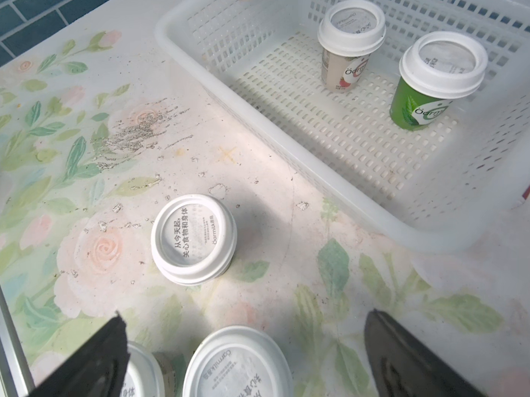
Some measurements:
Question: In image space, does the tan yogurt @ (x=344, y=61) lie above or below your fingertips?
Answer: The tan yogurt @ (x=344, y=61) appears above the fingertips in the picture.

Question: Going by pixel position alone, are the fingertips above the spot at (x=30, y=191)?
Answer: No.

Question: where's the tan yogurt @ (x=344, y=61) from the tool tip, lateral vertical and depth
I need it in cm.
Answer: 11.4 cm right, 6.9 cm up and 25.0 cm forward from the fingertips.

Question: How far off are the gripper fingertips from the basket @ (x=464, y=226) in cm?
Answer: Around 15.4 cm, I'd say.

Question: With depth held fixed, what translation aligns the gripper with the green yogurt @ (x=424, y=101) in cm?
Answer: 18.4 cm right and 3.7 cm up should do it.

